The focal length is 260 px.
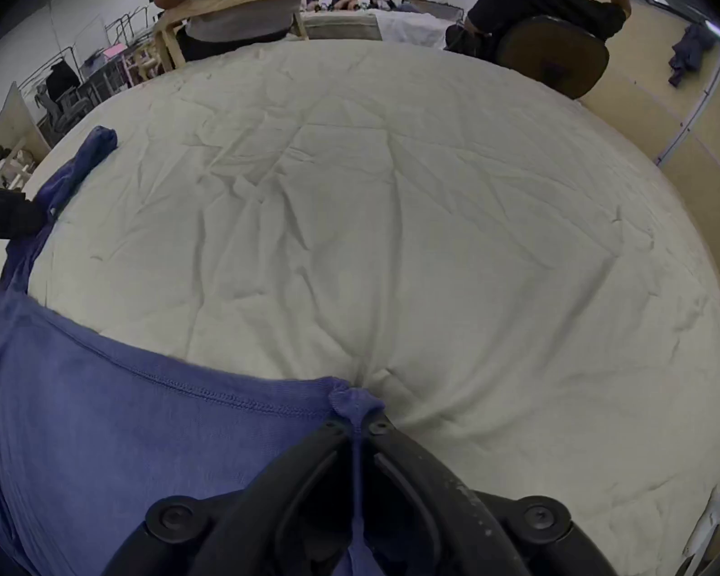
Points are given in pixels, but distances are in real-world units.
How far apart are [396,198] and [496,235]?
62mm

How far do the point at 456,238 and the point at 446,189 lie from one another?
40mm

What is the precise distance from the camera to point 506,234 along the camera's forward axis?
0.443ft

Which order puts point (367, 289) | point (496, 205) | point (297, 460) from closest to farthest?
point (297, 460) < point (367, 289) < point (496, 205)

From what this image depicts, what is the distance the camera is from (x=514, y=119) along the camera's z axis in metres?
0.22

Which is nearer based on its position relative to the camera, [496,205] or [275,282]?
[275,282]

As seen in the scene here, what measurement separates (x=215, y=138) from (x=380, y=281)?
19.7 centimetres

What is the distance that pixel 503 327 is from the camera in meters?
0.11

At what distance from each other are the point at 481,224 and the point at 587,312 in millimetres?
85

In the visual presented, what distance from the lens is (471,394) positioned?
0.324 feet

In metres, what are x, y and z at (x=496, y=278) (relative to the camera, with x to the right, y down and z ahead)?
(0.070, -0.005, 0.120)

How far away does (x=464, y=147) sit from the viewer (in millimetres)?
177

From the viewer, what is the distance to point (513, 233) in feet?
0.45

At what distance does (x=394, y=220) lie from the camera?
13.5 centimetres

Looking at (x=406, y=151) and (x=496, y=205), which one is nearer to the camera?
(x=496, y=205)

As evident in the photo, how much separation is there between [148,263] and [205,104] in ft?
0.81

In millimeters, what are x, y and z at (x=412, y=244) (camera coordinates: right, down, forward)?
(26, -22, 128)

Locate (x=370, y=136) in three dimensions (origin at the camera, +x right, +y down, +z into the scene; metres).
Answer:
(0.008, -0.115, 0.175)

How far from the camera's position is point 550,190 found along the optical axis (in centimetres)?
16.2

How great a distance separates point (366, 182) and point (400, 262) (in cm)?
6.0

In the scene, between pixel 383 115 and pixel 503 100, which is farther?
pixel 503 100

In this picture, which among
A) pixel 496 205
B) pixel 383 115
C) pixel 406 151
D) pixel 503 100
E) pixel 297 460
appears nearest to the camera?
pixel 297 460

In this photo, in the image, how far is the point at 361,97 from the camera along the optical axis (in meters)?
0.21
